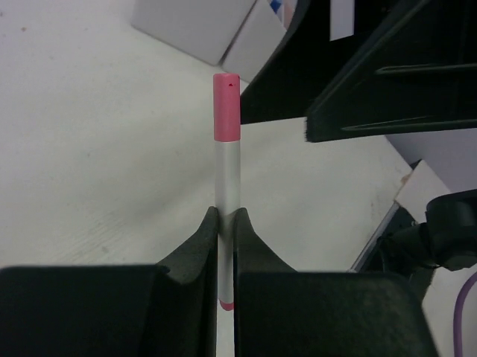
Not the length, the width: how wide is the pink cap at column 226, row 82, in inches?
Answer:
0.5 inches
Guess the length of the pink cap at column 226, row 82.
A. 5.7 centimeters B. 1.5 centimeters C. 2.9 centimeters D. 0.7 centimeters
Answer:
C
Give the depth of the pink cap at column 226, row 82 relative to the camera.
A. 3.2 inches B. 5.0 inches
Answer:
B
